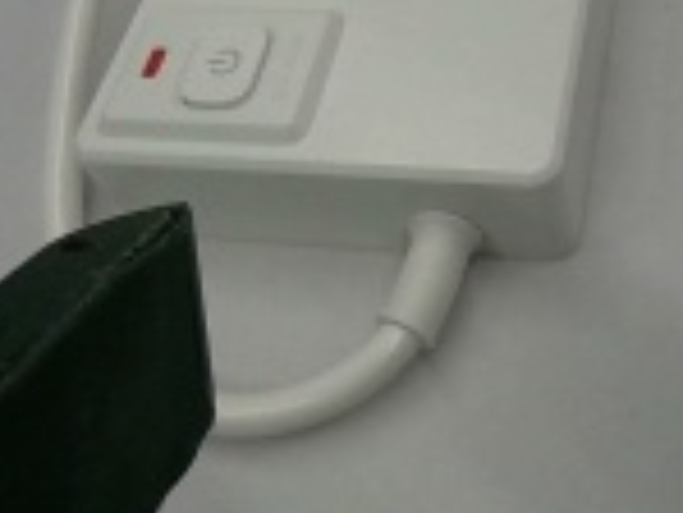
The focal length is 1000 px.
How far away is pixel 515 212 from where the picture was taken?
0.162 meters

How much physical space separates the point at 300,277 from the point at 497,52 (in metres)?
0.054

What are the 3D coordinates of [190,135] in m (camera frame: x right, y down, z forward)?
(-0.024, -0.021, 0.176)

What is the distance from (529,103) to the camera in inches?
6.32

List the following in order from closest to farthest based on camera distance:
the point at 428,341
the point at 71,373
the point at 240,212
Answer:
the point at 71,373 → the point at 428,341 → the point at 240,212

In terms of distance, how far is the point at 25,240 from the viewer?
0.209m

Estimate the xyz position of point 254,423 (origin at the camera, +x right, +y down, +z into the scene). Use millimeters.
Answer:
(-13, 26, 166)

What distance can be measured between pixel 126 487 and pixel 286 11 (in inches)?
4.66

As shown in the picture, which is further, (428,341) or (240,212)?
(240,212)

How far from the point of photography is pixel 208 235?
0.195 metres

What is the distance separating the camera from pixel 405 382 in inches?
6.68

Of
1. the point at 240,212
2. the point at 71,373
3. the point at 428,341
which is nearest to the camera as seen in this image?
the point at 71,373

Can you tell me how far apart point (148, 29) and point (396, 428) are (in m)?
0.085

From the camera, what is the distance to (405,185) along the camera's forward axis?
0.163 meters

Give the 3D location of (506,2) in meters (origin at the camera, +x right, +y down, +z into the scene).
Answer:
(0.029, -0.045, 0.172)

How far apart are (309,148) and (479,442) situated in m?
0.055

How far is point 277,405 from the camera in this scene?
0.165m

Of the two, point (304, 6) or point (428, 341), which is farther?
point (304, 6)

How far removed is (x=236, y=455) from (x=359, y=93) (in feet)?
0.206

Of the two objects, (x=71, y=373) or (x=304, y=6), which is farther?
(x=304, y=6)

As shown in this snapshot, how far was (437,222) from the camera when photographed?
16.7cm

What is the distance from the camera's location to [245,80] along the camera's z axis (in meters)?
0.176
